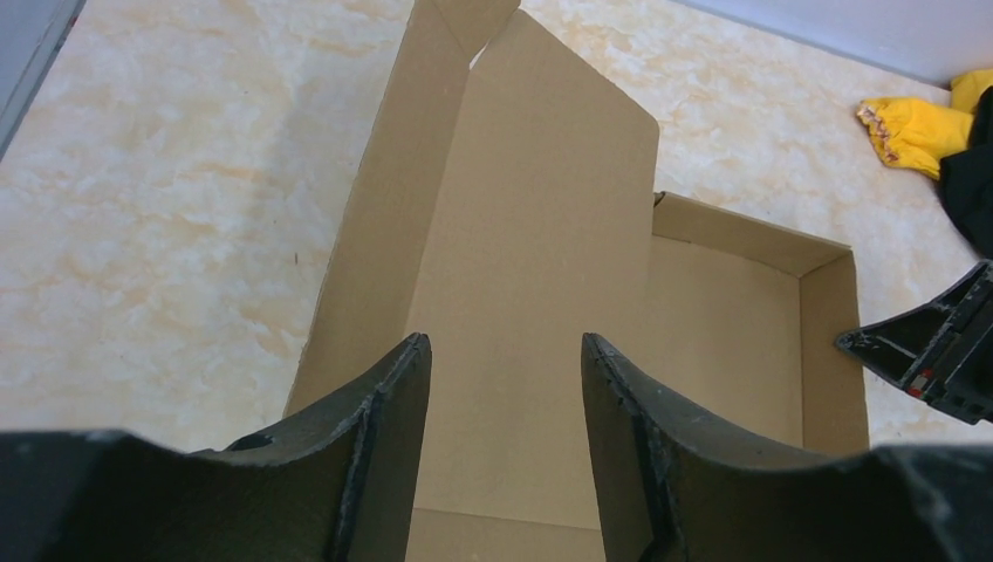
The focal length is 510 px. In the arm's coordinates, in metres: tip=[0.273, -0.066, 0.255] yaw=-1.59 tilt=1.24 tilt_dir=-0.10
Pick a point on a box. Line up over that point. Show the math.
Box: pixel (501, 256)
Spot straight below the gripper: (450, 401)
Error right in the picture ≈ 0.026 m
Error up in the picture ≈ 0.085 m
Picture right, in the arm's axes = (cos(yaw), sin(yaw)) = (cos(-1.59), sin(-1.59)) = (-0.019, -1.000)
Picture up, in the arm's axes = (-sin(yaw), cos(yaw)) = (1.000, -0.019)
Move = error right × picture right + error up × picture up = 0.026 × (-0.019, -1.000) + 0.085 × (1.000, -0.019) = (0.085, -0.028) m
Target = tip + move = (0.273, -0.066) + (0.085, -0.028) = (0.358, -0.094) m
Distance to move = √(0.085² + (-0.028)²) = 0.089 m
Lined up already (within 0.02 m)? 0.089 ≥ 0.02, so no
